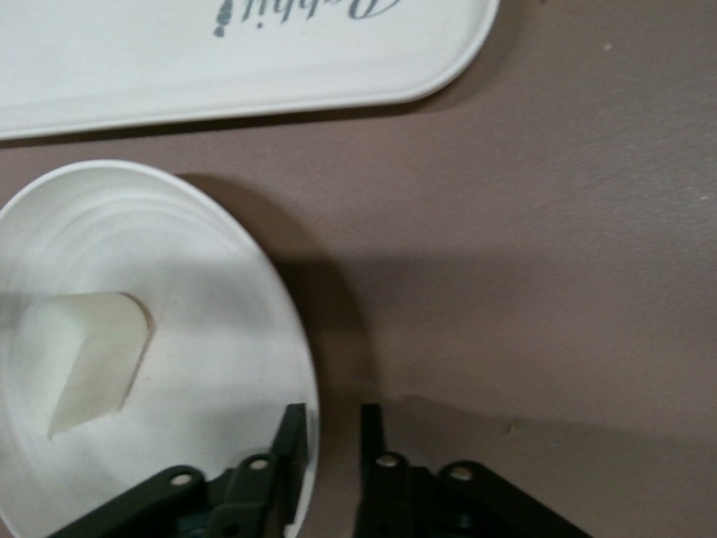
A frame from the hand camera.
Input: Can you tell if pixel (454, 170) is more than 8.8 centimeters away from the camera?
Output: Yes.
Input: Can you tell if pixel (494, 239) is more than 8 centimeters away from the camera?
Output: Yes.
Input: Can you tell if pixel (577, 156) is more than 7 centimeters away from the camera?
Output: Yes.
